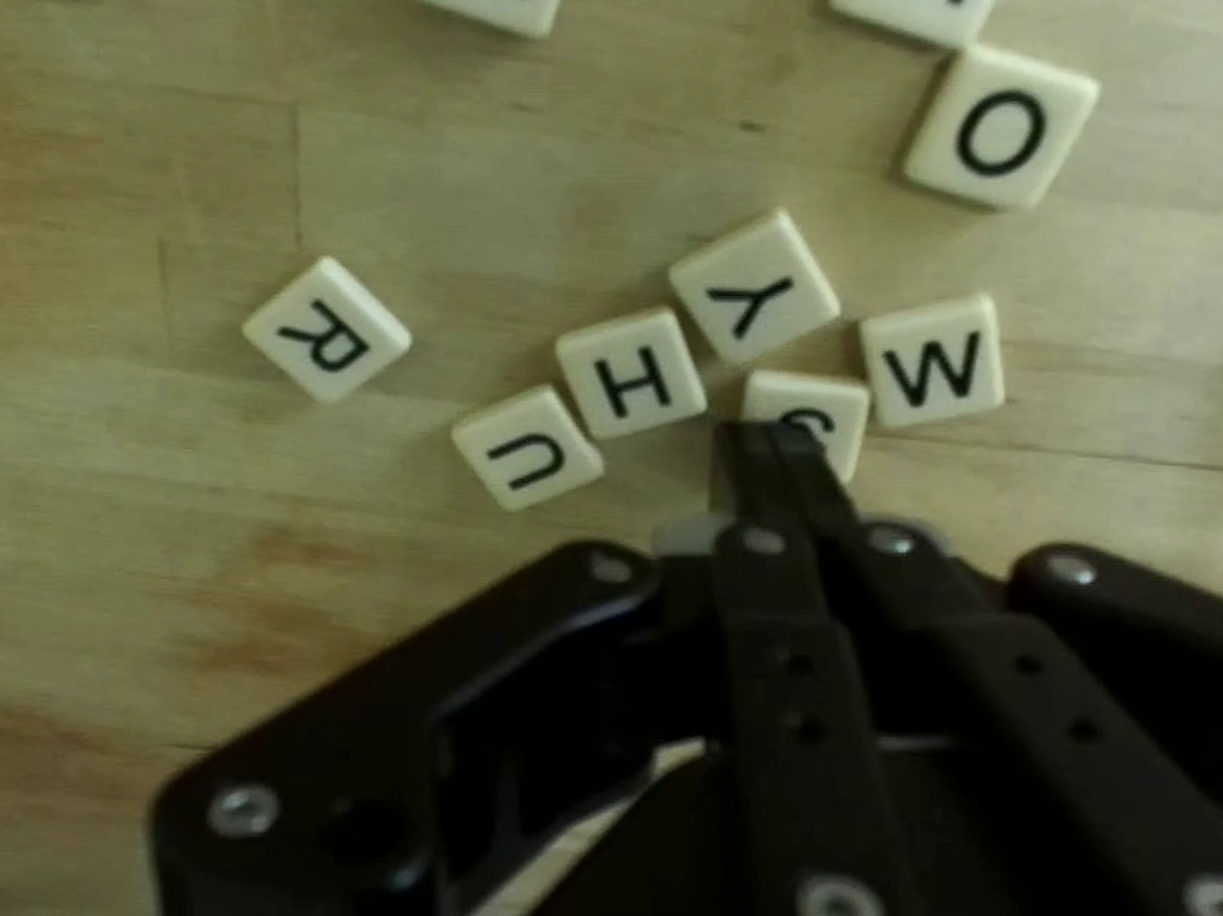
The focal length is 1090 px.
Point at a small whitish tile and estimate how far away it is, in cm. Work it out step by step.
Location: (323, 330)
Edge pixels: (283, 288), (372, 377)
Apparent size = sqrt((372 - 283)^2 + (377 - 288)^2) = 126 px
Actual size: about 1.9 cm
Depth = focal length * actual size / apparent size = 1090 * 1.9 / 126 = 16.4 cm
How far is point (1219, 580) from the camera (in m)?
0.19
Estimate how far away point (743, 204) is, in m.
0.15
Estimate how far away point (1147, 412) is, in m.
0.17
